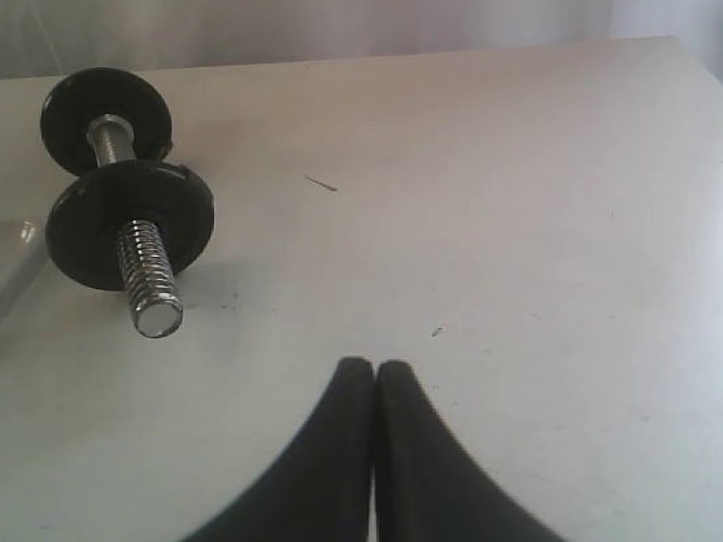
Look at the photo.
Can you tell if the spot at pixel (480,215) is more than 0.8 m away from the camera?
No
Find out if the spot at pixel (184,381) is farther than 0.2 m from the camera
Yes
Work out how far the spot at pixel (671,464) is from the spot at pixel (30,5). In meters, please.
0.768 m
